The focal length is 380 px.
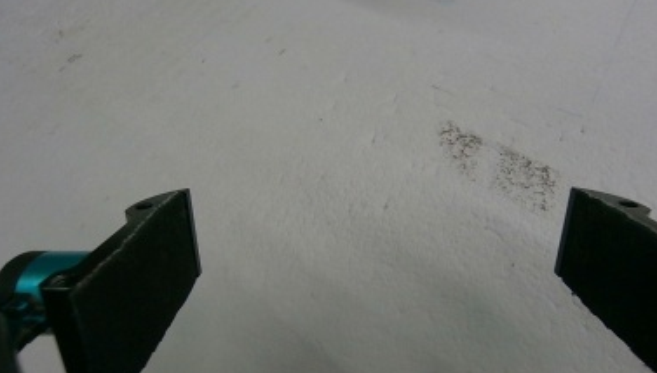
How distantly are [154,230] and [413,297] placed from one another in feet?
0.28

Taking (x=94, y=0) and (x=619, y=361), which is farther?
(x=94, y=0)

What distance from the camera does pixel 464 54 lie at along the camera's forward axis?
0.19 metres

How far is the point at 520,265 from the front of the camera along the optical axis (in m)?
0.13

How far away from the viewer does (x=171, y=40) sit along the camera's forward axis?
0.22 m

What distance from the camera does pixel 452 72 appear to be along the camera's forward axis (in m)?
0.18

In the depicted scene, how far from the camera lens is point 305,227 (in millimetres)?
146

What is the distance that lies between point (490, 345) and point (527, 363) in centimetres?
1.1

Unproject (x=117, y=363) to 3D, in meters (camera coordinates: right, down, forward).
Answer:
(-0.036, 0.031, 0.066)

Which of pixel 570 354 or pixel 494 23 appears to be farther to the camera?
pixel 494 23

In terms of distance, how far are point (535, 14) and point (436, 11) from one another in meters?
0.05

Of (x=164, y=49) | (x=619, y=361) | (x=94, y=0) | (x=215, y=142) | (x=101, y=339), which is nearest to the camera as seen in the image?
(x=101, y=339)

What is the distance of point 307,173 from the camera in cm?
15.9

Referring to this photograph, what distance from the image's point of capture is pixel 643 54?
0.570 feet

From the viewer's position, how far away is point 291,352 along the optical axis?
12.1 centimetres

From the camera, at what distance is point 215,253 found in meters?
0.14

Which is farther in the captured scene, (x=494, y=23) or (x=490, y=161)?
(x=494, y=23)

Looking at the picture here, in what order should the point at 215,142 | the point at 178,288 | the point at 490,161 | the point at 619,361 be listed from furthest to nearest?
1. the point at 215,142
2. the point at 490,161
3. the point at 619,361
4. the point at 178,288

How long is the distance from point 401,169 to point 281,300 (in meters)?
0.07

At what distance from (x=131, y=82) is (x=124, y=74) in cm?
1.1

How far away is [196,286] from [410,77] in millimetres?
133

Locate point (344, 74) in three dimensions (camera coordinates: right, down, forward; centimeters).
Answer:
(0.8, -5.6, 19.0)

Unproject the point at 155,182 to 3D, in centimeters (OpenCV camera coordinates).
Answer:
(-7.5, -0.2, 16.6)
